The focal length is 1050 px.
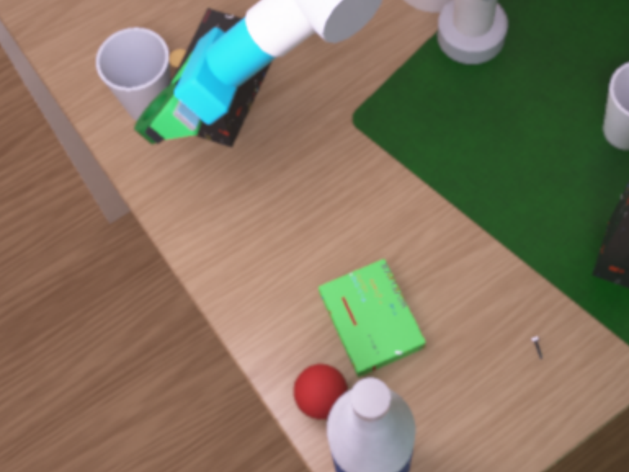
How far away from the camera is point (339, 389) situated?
1.065m

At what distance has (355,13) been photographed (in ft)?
2.693

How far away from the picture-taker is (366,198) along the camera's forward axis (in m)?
1.195

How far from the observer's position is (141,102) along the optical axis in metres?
1.183

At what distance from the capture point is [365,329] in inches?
43.87

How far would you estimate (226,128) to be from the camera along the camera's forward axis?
46.52 inches

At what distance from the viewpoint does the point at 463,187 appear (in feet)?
3.910
